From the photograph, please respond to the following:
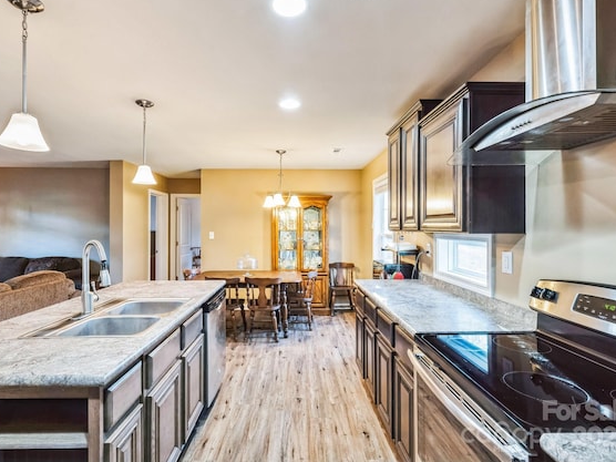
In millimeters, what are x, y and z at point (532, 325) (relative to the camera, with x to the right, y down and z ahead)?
(1113, 467, 1665)

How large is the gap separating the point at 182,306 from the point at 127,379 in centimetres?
80

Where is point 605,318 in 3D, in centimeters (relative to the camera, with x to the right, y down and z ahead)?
(107, 31, 121)

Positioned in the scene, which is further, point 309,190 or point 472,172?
point 309,190

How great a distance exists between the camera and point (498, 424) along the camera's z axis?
908mm

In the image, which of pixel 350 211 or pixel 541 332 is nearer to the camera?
pixel 541 332

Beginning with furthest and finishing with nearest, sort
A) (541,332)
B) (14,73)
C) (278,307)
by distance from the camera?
(278,307), (14,73), (541,332)

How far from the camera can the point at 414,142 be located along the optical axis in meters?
2.44

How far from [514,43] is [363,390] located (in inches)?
106

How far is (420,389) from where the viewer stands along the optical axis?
1.49 m

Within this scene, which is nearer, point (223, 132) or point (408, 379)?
point (408, 379)

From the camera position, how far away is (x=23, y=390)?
108 centimetres

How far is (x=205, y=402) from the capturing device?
2356mm

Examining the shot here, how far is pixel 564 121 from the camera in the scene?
3.57 feet

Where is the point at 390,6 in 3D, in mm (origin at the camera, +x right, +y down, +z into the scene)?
(393, -1072, 1575)

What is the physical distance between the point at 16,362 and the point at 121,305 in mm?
951

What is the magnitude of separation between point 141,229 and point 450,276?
5137mm

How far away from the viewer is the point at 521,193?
177cm

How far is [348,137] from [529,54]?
103 inches

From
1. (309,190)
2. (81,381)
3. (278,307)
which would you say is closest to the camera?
(81,381)

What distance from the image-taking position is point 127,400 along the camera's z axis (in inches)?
50.4

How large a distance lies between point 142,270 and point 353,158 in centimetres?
413

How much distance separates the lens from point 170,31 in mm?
1759
